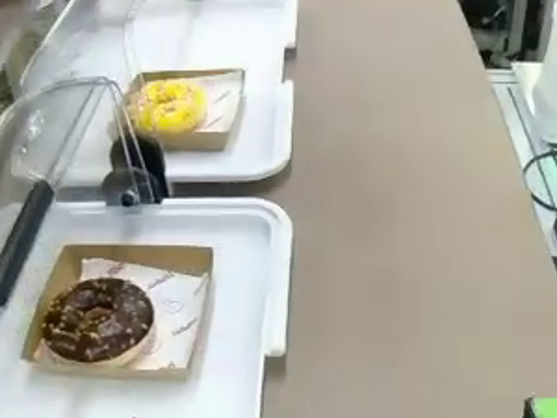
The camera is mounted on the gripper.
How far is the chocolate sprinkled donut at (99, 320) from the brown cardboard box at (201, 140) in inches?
Close to 10.3 inches.
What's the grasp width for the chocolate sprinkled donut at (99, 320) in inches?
roughly 3.6 inches
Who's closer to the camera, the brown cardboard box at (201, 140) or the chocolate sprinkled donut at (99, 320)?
The chocolate sprinkled donut, by the look of it.
